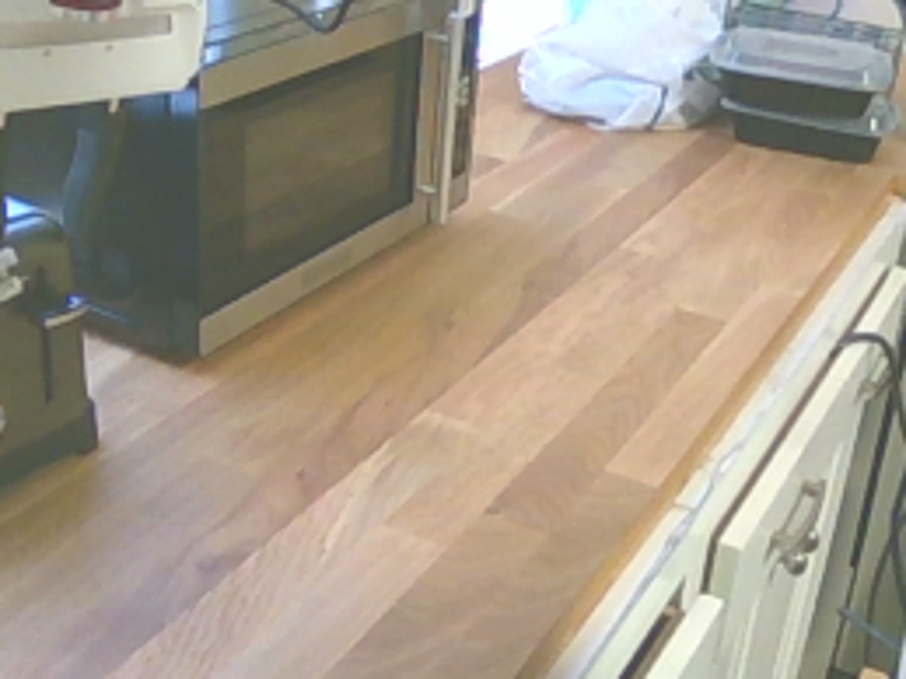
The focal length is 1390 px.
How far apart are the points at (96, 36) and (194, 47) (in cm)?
7.8
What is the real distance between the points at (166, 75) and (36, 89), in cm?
9.7
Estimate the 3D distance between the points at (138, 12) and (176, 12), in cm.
2.9
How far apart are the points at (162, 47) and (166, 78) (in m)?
0.023
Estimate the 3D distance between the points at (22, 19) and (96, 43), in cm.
5.4
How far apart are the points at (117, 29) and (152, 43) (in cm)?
2.9
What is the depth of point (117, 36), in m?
0.830
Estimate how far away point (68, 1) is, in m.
0.778
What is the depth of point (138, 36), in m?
0.843
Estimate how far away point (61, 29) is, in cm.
79.6
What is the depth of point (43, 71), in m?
0.797
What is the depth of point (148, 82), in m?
0.869
